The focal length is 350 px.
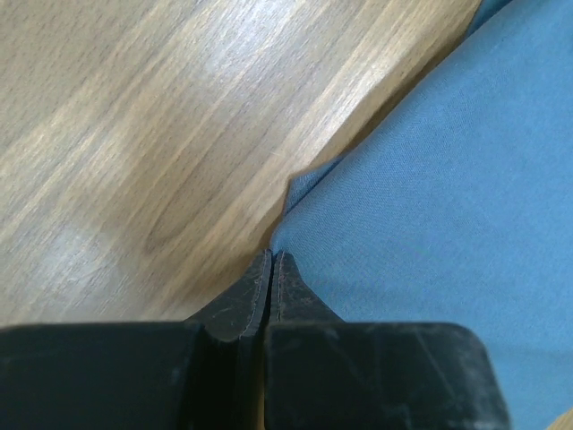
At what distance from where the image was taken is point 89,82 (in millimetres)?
122

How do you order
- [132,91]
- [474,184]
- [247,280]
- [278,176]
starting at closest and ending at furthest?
[247,280]
[132,91]
[278,176]
[474,184]

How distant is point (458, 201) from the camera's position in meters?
0.186

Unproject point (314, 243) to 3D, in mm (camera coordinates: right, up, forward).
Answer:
(12, -11, 165)

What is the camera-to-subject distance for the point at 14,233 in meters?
0.124

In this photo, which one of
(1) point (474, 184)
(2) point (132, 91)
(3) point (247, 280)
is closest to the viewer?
(3) point (247, 280)

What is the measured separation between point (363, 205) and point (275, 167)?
49 millimetres

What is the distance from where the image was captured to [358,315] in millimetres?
181

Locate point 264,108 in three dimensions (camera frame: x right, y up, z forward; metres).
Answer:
(-0.010, 0.045, 0.143)

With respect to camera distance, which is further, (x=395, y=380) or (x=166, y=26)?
(x=166, y=26)

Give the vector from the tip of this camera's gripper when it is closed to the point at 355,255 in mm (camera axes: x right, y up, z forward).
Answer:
(39, -2, 26)

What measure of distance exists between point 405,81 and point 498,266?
0.121m

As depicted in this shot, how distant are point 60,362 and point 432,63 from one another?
0.590 ft

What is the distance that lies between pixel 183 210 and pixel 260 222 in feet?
0.106

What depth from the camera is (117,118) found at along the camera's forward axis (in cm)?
12.7

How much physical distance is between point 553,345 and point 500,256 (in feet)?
0.246

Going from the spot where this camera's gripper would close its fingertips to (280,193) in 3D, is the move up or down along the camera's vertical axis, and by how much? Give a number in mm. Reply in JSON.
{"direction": "up", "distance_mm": 28}

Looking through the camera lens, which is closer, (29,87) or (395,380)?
(395,380)

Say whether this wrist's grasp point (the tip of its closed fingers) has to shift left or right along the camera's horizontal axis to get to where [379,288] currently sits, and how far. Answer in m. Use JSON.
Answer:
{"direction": "right", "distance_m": 0.053}

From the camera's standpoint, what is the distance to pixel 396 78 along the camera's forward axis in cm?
15.8

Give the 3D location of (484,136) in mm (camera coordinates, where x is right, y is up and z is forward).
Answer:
(102, 44, 182)

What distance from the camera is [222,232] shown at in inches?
5.83

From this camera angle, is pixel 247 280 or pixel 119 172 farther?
pixel 119 172

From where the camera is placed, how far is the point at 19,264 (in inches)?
5.00

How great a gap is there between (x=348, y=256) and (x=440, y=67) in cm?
9.9

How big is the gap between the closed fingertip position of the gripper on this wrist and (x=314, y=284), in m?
0.031

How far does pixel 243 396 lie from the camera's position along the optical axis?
61 millimetres
